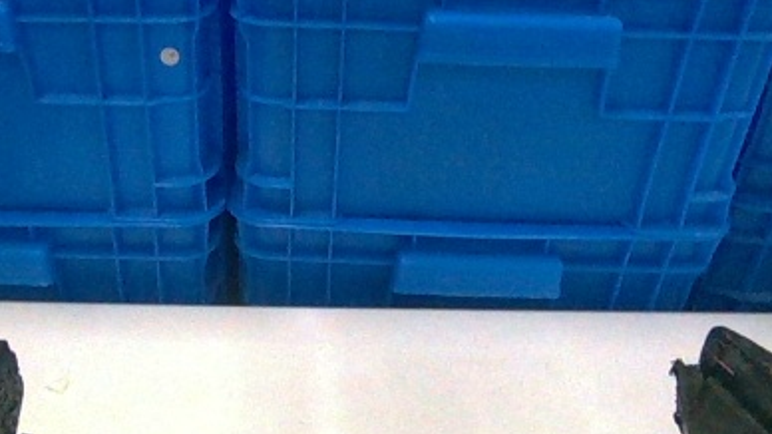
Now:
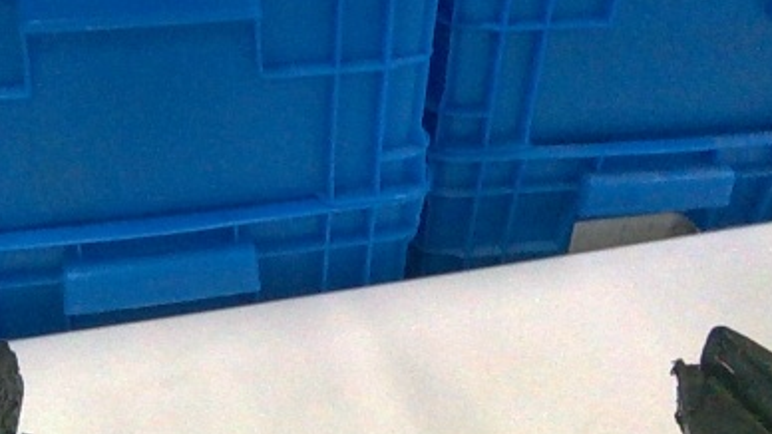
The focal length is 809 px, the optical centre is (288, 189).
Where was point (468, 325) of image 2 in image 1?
hidden
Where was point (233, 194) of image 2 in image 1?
[551, 212]
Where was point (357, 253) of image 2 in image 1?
[648, 280]
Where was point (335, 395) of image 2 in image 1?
[631, 399]
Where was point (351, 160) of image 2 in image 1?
[661, 196]
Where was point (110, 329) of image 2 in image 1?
[428, 311]
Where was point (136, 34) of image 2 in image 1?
[504, 70]
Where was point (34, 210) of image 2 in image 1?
[385, 203]
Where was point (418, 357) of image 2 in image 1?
hidden
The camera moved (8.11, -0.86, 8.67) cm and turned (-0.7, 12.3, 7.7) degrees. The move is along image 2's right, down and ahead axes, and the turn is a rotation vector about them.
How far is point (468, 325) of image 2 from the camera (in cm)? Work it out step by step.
Match in image 1: hidden, so can't triangulate
Depth ≈ 43.2 cm
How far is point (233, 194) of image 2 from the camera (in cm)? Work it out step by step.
Match in image 1: (551, 212)
Lens distortion: small
Without the rotation = (551, 212) rotated by (0.7, -12.3, -7.7) degrees = (369, 179)
Disparity in x = 369 - 233 = 136 px
Pixels from centre = 369 - 288 = 81 px
Depth = (focal length * move right - pixels from centre * move ahead) / disparity = (809 * 8.11 - 81 * 8.67) / 136 = (6560.99 - 702.27) / 136 = 5858.72 / 136 = 43.1 cm
